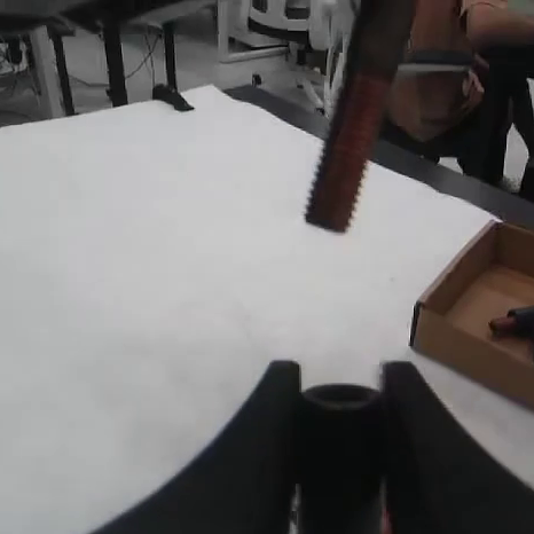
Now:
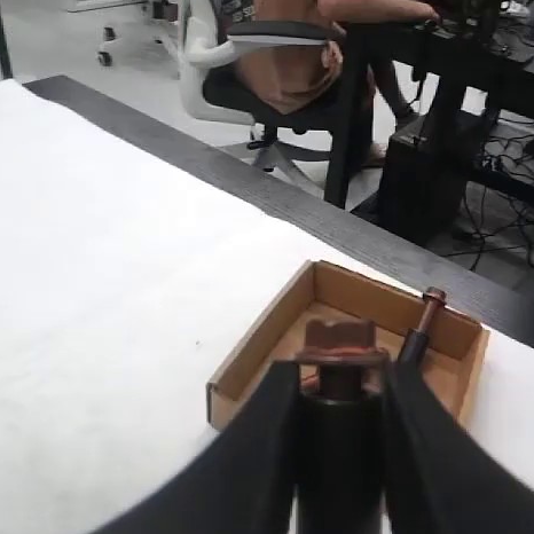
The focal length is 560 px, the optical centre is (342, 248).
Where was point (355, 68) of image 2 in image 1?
[496, 96]
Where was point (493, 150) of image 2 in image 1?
out of view
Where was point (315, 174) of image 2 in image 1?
hidden
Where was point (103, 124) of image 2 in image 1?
[288, 120]
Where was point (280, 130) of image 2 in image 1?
hidden
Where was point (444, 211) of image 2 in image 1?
out of view
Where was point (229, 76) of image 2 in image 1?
hidden
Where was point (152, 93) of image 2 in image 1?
hidden
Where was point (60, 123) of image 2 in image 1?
[252, 118]
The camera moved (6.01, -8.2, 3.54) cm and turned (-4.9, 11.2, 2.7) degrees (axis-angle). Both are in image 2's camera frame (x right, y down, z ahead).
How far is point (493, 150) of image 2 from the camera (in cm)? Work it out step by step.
Match in image 1: out of view, so can't triangulate
Depth by eye ≈ 279.4 cm
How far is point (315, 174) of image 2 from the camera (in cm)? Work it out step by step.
Match in image 1: hidden, so can't triangulate
Depth by eye ≈ 210.3 cm
